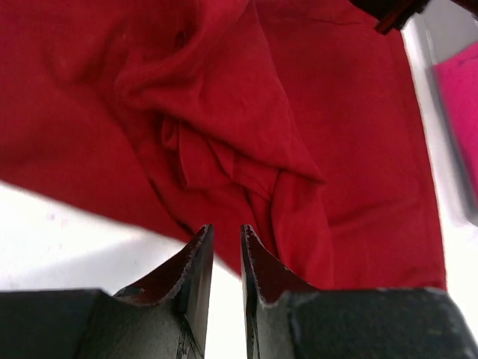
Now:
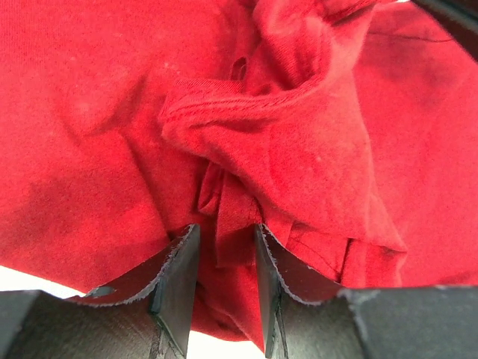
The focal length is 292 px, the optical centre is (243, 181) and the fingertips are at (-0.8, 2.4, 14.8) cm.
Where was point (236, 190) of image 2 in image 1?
[188, 131]
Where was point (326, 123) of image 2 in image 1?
[247, 77]
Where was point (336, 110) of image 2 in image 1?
[254, 68]
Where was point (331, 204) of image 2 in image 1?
[261, 140]
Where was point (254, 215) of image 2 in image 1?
[204, 151]
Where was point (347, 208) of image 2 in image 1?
[274, 144]
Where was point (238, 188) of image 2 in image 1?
[189, 129]
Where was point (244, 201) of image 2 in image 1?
[196, 140]
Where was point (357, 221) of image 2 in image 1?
[283, 154]
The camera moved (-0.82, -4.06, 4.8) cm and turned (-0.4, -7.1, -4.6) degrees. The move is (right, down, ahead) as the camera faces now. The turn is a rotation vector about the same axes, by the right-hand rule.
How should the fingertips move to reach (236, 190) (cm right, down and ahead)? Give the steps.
In image 1: (188, 131)
Lens distortion: small
Corrected for the turn = (188, 131) rotated by (0.4, 7.1, 4.6) degrees = (229, 127)
Disparity in y = 127 - 190 = -63 px
Pixels from centre = 127 - 181 = -54 px
Depth = (focal length · move down - pixels from centre · move ahead) / disparity = (292 · (-4.06) - (-54) · 4.8) / (-63) = (-1185.52 - (-259.2)) / (-63) = -926.32 / (-63) = 14.7 cm
Right of the camera = (x - centre x) · depth / focal length = (236 - 243) · 14.7 / 292 = -0.4 cm
Down from the camera = (y - centre y) · depth / focal length = (190 - 181) · 14.7 / 292 = 0.5 cm
Offset = (right, down, depth) - fingertips = (-0.4, 0.5, 14.7) - (-0.8, 2.4, 14.8) = (0.4, -1.9, -0.1) cm
Between the fingers? maybe
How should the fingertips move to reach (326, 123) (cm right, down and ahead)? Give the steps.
In image 1: (247, 77)
Lens distortion: small
Corrected for the turn = (247, 77) rotated by (0.4, 7.1, 4.6) degrees = (292, 76)
Disparity in y = 76 - 123 = -47 px
Pixels from centre = 76 - 181 = -105 px
Depth = (focal length · move down - pixels from centre · move ahead) / disparity = (292 · (-4.06) - (-105) · 4.8) / (-47) = (-1185.52 - (-504)) / (-47) = -681.52 / (-47) = 14.5 cm
Right of the camera = (x - centre x) · depth / focal length = (326 - 243) · 14.5 / 292 = 4.1 cm
Down from the camera = (y - centre y) · depth / focal length = (123 - 181) · 14.5 / 292 = -2.9 cm
Offset = (right, down, depth) - fingertips = (4.1, -2.9, 14.5) - (-0.8, 2.4, 14.8) = (4.9, -5.3, -0.3) cm
Between the fingers? no
